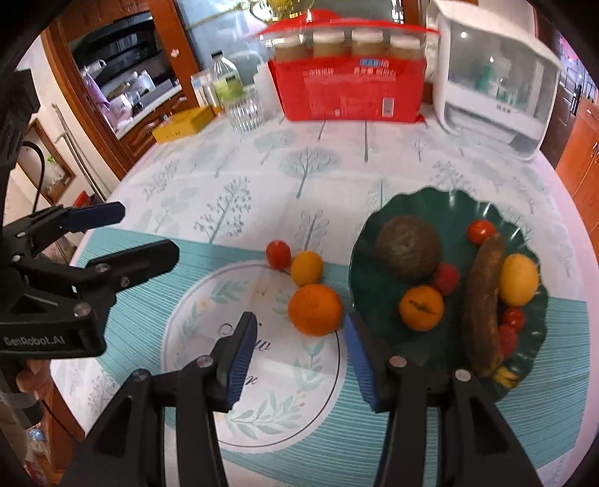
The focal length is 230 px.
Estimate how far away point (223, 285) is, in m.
0.247
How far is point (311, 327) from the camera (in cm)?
18.0
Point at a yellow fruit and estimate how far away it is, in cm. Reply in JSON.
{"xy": [306, 266], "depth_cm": 21.2}
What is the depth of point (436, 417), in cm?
13.9
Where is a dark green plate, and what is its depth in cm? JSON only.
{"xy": [377, 293], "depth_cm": 19.9}
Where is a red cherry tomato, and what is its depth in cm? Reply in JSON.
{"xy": [277, 251], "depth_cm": 23.0}
